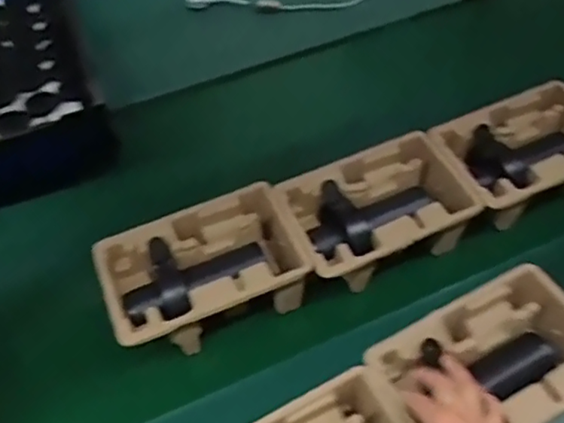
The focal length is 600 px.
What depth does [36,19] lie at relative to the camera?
1029 mm

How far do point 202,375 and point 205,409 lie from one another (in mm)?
56

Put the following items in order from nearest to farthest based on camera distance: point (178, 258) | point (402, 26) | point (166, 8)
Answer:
point (178, 258) < point (166, 8) < point (402, 26)

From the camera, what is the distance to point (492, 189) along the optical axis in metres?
0.735

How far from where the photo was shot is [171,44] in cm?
114.9

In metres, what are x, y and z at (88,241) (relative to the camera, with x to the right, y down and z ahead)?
(-0.286, 0.045, 0.894)

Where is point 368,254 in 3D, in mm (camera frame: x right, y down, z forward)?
(102, 50, 703)

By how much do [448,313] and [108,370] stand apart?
50.1cm

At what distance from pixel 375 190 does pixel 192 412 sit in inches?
14.40

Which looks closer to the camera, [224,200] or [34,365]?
[224,200]

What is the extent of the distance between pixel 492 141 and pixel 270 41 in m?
0.488

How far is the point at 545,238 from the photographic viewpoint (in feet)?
2.652

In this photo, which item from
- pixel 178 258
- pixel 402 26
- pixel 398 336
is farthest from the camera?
pixel 402 26

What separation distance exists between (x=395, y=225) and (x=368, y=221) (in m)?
0.033

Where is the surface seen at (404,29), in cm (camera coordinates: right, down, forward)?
(26.0, -38.4, 126.6)

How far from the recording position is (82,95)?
0.918m

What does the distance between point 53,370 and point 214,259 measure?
0.323 metres

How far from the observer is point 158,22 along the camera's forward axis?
1.120 metres

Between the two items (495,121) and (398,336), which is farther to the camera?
(495,121)

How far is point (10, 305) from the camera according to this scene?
0.879 m

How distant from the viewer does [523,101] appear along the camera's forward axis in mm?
813

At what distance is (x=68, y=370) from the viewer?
0.869m

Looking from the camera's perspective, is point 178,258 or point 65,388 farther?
point 65,388
